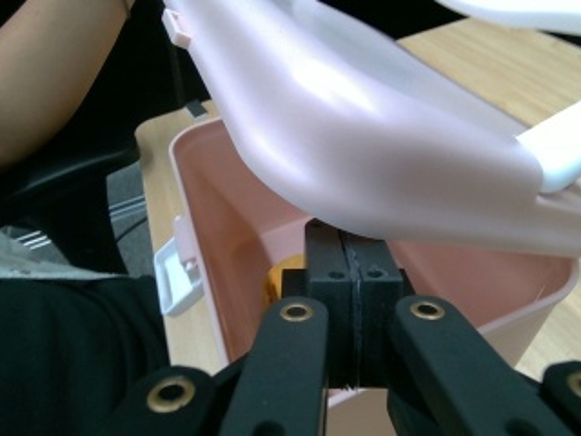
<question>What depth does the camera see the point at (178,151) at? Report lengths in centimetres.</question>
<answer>27.7 cm</answer>
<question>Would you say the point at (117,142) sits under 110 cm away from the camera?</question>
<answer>Yes</answer>
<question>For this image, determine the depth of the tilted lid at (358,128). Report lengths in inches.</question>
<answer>3.0 in</answer>
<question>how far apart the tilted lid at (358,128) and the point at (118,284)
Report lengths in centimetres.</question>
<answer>36.4 cm</answer>
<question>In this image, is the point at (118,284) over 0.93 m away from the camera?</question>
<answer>No</answer>
